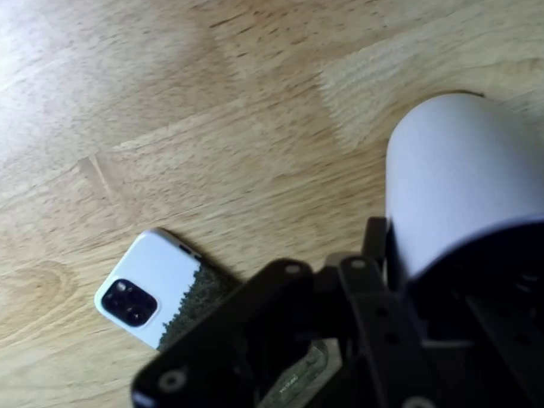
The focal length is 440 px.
the phone at pixel (147,284) width, estimated (cm) ... 4.6
the phone at pixel (147,284) z-depth (cm) ... 27.6
